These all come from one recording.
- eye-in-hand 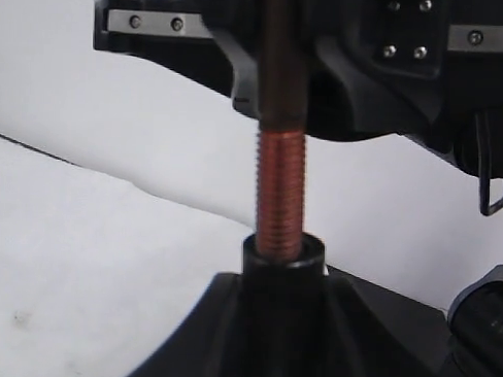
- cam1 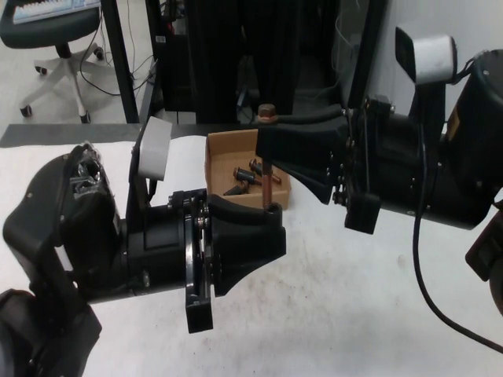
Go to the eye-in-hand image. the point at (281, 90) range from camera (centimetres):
9
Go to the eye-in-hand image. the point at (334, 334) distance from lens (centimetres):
9
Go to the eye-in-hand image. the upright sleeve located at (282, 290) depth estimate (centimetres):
10
